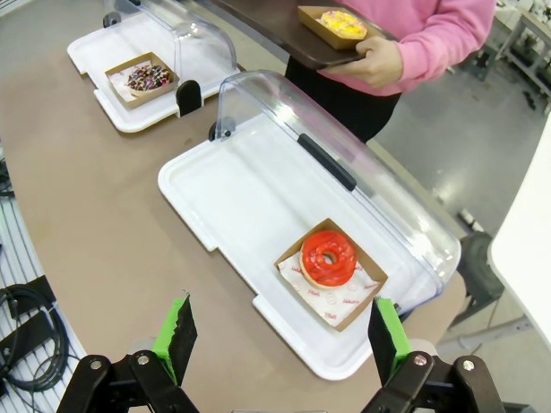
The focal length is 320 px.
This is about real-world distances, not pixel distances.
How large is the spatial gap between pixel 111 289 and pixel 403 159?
1917 millimetres

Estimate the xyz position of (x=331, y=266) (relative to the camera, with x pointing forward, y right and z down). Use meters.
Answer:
(0.488, 0.086, 0.092)

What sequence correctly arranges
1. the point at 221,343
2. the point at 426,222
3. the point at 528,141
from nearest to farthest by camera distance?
the point at 426,222 < the point at 221,343 < the point at 528,141

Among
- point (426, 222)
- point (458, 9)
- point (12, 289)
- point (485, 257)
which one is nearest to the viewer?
point (426, 222)

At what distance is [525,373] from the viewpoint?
4.310 feet

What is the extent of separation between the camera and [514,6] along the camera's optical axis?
220.5 centimetres

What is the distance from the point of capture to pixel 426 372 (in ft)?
0.266

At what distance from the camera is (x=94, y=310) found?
1.399ft

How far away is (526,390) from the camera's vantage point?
125.5 cm

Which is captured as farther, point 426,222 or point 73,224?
point 73,224

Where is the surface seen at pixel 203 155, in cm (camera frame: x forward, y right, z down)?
(57.3, -13.0, -9.3)

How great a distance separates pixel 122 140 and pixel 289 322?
0.465m

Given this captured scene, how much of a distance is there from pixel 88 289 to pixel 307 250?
0.357 m

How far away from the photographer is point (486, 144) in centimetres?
226.7

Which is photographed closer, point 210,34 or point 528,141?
point 210,34

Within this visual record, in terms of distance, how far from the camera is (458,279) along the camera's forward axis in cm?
55.4

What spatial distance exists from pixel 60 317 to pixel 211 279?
355 mm

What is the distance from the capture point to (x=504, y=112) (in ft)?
8.610

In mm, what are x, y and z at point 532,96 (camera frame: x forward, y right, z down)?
(3047, 3319, -1454)

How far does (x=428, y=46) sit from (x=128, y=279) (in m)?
0.634

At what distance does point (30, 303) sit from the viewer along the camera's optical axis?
0.514m

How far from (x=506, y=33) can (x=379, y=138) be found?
422.3 centimetres

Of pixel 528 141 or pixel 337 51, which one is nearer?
pixel 337 51
